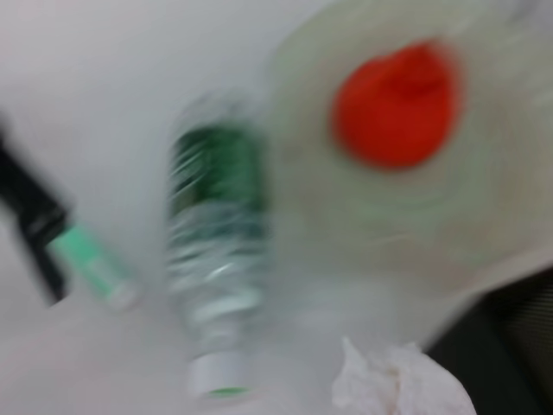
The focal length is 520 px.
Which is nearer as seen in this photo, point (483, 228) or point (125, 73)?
point (483, 228)

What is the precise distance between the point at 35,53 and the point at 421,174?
1.020ft

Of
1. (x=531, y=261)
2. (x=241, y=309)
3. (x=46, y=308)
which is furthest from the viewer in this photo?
(x=531, y=261)

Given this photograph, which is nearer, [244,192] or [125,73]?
[244,192]

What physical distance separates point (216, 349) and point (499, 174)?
0.238 metres

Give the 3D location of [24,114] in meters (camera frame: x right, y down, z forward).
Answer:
(-0.187, -0.068, 0.385)

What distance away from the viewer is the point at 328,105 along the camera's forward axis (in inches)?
15.32

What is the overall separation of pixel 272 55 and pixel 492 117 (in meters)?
0.178

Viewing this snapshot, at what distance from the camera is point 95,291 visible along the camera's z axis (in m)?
0.322

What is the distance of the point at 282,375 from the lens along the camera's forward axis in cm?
30.5

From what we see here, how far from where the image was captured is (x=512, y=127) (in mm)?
384

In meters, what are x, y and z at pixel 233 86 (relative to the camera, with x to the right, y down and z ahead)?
(-0.038, -0.096, 0.411)

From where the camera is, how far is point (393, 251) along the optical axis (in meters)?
0.349

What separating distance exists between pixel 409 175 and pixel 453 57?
0.102m

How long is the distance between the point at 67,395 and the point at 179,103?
8.53 inches

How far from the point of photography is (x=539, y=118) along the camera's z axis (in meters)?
0.378

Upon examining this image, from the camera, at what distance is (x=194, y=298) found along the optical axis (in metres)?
0.277

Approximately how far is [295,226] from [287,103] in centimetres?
10.7

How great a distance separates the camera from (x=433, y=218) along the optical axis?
0.361m

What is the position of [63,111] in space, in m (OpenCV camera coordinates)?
(-0.161, -0.071, 0.388)

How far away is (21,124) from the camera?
1.247 feet

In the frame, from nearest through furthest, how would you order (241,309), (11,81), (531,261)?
1. (241,309)
2. (531,261)
3. (11,81)
